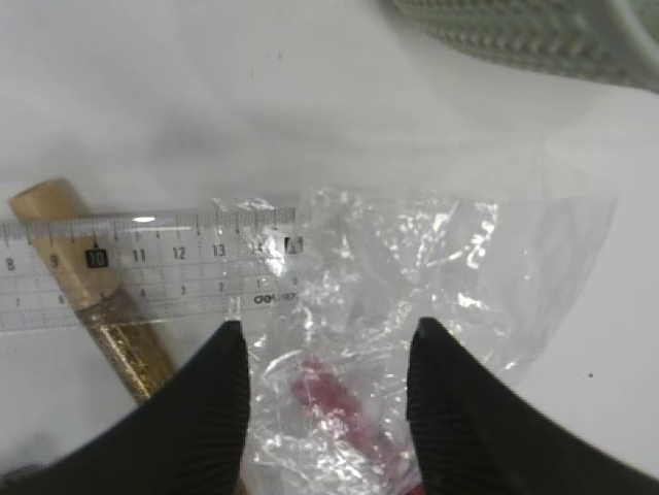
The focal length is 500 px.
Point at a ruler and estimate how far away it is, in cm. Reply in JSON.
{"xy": [183, 263], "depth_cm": 13.4}
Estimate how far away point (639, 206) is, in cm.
20.3
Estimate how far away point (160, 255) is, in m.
0.13
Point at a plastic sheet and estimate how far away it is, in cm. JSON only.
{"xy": [499, 270], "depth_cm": 19.1}
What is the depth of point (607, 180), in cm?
19.4
